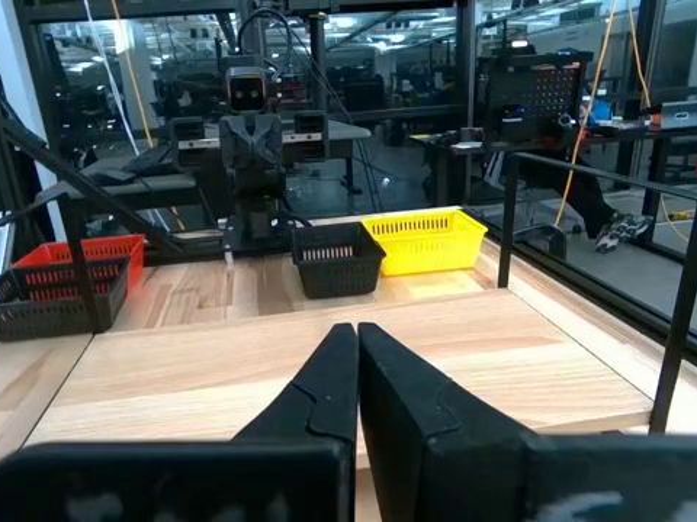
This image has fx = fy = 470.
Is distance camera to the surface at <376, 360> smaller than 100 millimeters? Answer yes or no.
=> Yes.
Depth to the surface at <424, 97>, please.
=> 3748 millimeters.
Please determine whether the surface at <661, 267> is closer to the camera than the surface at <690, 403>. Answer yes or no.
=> No.
